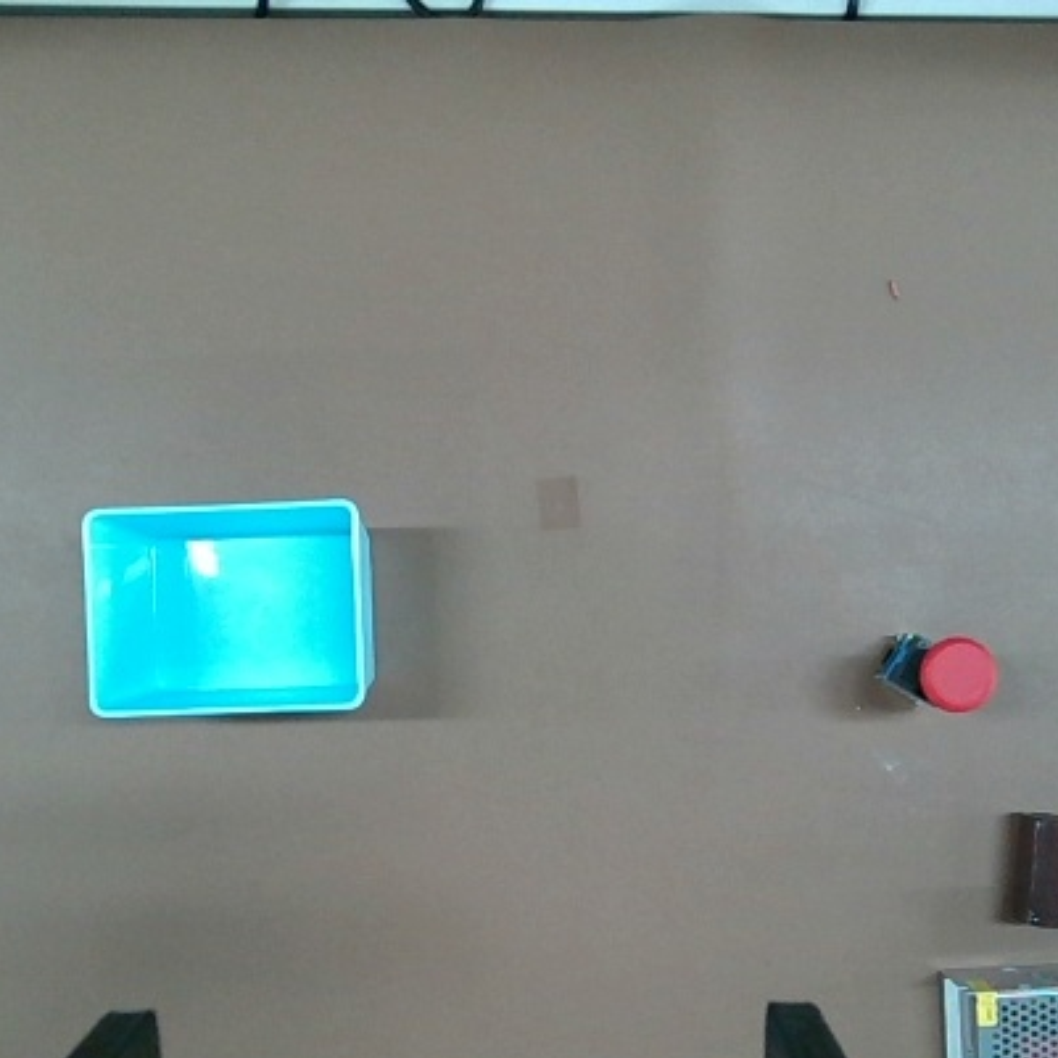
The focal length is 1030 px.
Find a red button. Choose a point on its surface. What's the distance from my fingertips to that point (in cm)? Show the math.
Where the fingertips would meet: pixel (469, 1031), depth ≈ 16.4 cm
Red button: pixel (956, 674), depth ≈ 52.7 cm
Ahead = object depth - fingertip depth = 52.7 - 16.4 = 36.3 cm
Right of the fingertips ≈ 22.9 cm
Down from the fingertips ≈ -4.7 cm
Total distance = √(ahead² + right² + down²) = √(36.3² + 22.9² + (-4.7)²) = 43.2 cm
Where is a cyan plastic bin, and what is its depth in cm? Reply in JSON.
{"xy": [222, 608], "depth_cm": 60.2}
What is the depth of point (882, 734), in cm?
59.6
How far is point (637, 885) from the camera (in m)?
0.601
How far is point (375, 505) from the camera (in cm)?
59.6
